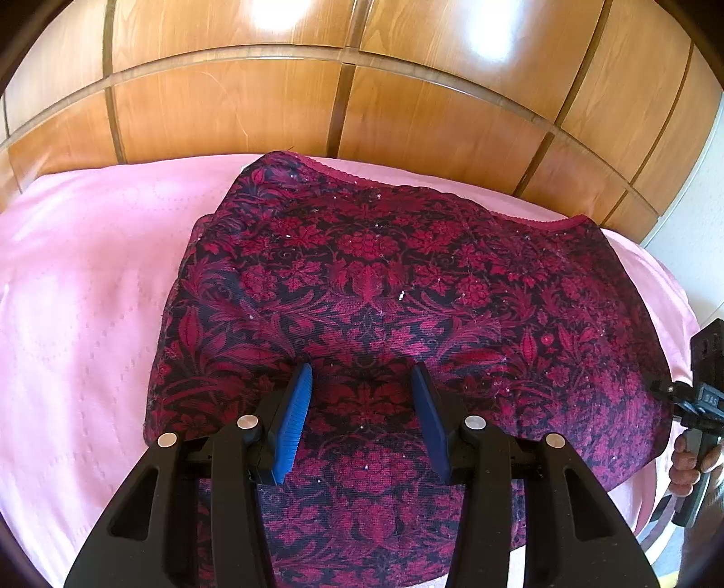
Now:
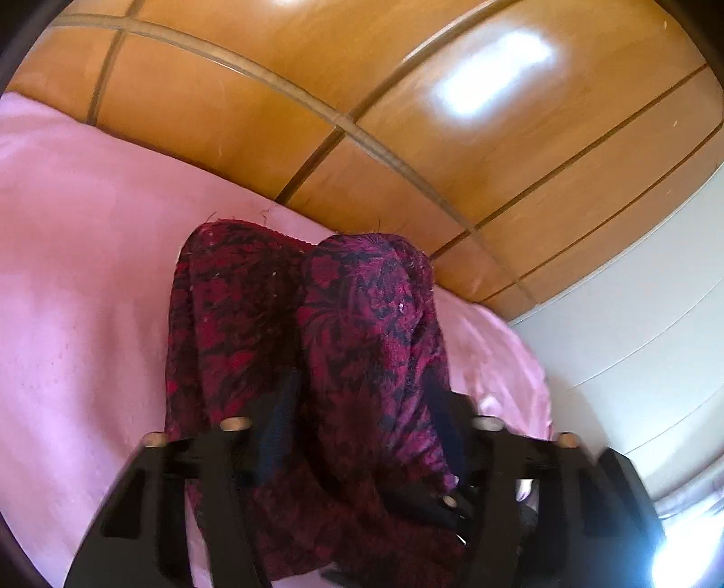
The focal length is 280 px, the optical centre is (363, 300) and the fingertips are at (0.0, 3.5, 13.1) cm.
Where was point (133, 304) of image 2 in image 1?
[141, 273]
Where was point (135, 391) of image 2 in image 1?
[128, 352]
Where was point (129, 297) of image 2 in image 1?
[136, 263]
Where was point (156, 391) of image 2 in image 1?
[148, 349]
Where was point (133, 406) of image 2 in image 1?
[124, 365]
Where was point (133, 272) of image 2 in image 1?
[147, 247]
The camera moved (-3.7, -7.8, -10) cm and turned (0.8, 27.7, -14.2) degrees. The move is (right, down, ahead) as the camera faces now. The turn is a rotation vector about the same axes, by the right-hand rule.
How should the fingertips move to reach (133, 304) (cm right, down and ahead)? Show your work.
Same point in image 1: (141, 273)
Lens distortion: too large to triangulate
Depth ≈ 17.7 cm
Right of the camera ≈ -19.4 cm
Down from the camera ≈ 0.3 cm
From the fingertips = (right, down, depth) - fingertips = (-19.4, 0.3, 17.7) - (0.0, 3.5, 13.1) = (-19.4, -3.2, 4.6) cm
If I closed now, would that point be between the fingertips? no
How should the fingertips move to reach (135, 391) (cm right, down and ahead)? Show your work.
Same point in image 1: (128, 352)
Lens distortion: too large to triangulate
Depth ≈ 14.8 cm
Right of the camera ≈ -16.9 cm
Down from the camera ≈ 6.7 cm
From the fingertips = (right, down, depth) - fingertips = (-16.9, 6.7, 14.8) - (0.0, 3.5, 13.1) = (-16.9, 3.2, 1.7) cm
If I closed now, would that point be between the fingertips? no
